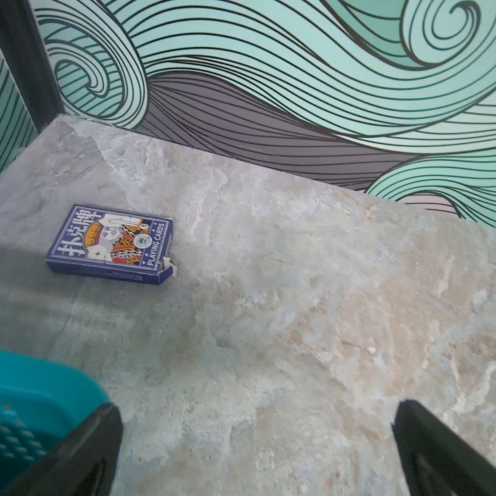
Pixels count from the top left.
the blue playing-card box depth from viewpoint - 9.4 in
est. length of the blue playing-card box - 3.6 in
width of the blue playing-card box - 2.4 in
